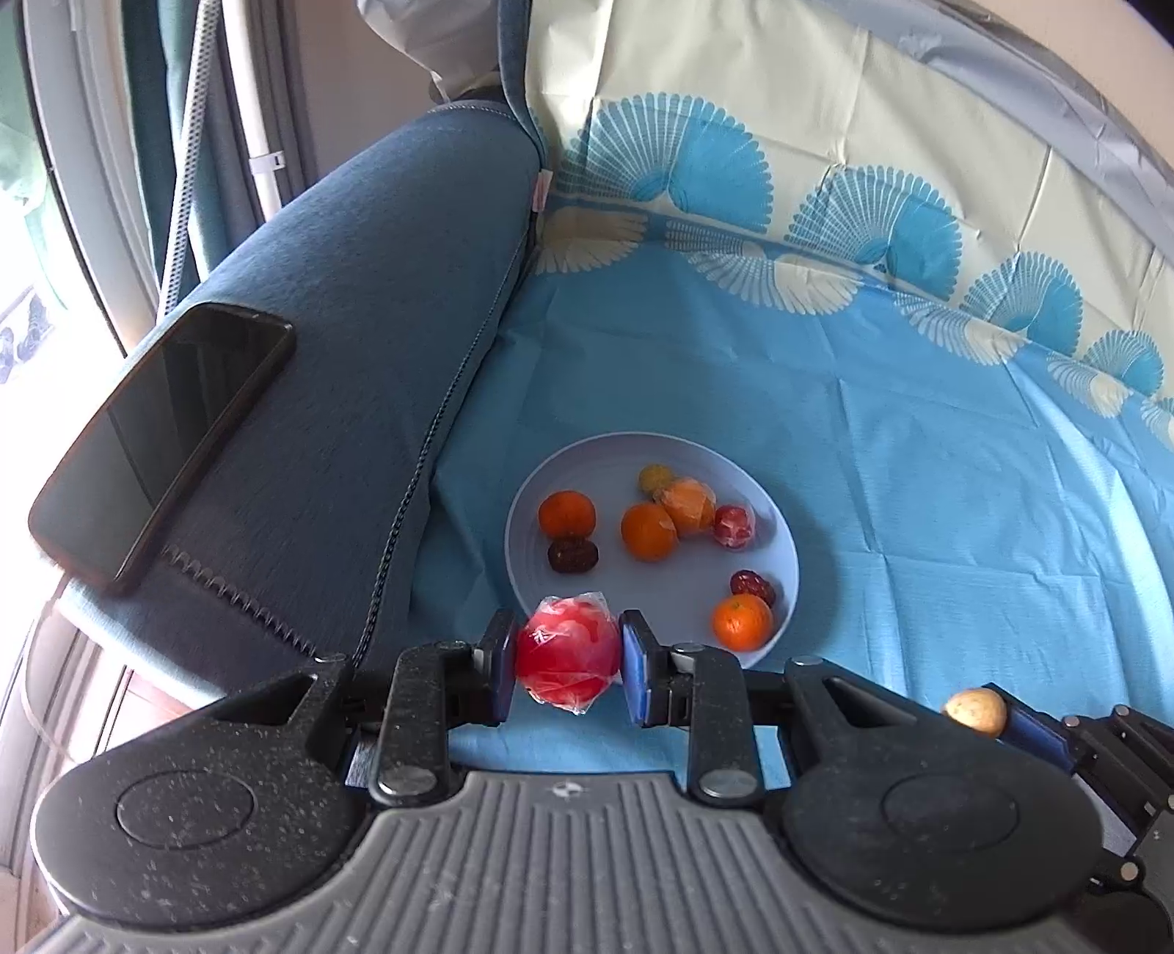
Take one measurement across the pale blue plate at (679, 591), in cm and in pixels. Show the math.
Physical span: about 19.9 cm
Edges: (512, 503), (798, 574)
Span in pixels = sqrt((798 - 512)^2 + (574 - 503)^2) = 295 px
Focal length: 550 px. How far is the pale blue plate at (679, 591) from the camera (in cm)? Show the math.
Depth = focal length * physical span / span in pixels = 550 * 19.9 / 295 = 37.1 cm
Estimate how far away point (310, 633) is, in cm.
22.6
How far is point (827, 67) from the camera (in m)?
0.452
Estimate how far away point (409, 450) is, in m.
0.334
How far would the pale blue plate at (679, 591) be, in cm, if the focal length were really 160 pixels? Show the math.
Depth = focal length * physical span / span in pixels = 160 * 19.9 / 295 = 10.8 cm
